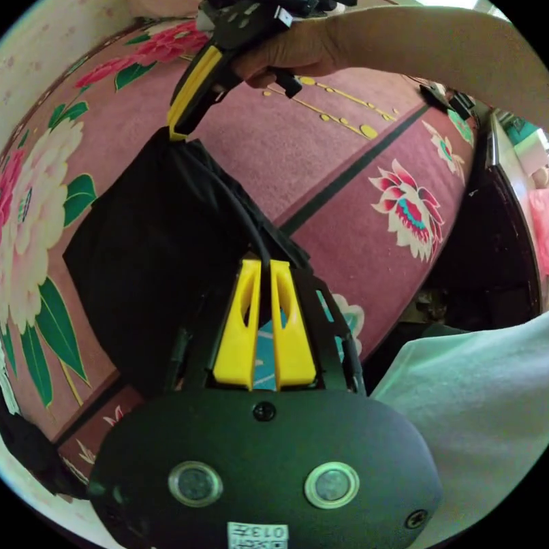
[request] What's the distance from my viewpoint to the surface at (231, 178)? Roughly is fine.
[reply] approximately 30 cm
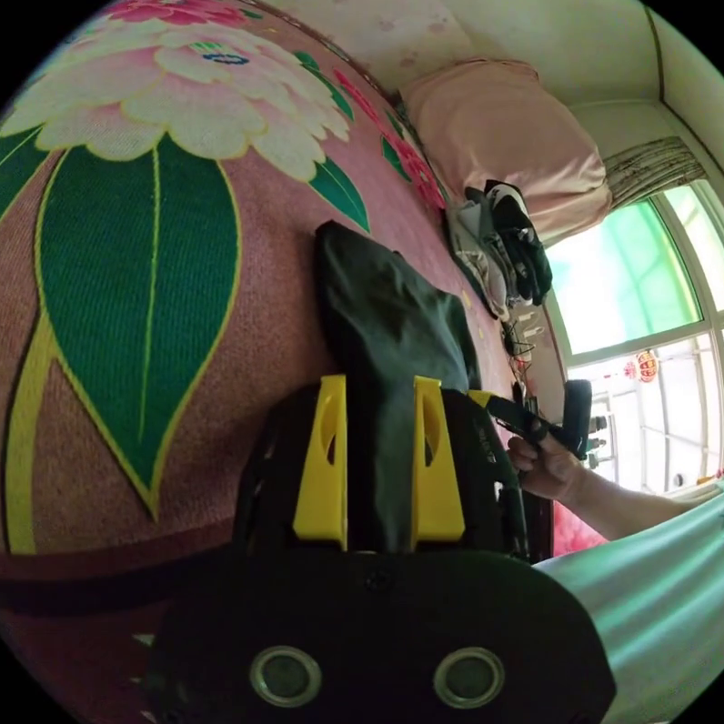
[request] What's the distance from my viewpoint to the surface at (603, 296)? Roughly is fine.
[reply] approximately 107 cm
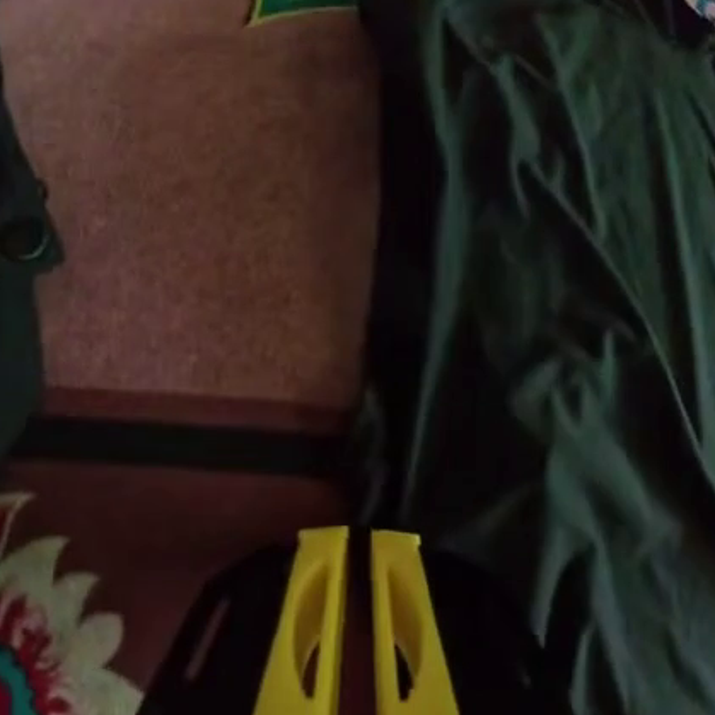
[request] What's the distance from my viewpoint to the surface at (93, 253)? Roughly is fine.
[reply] approximately 18 cm
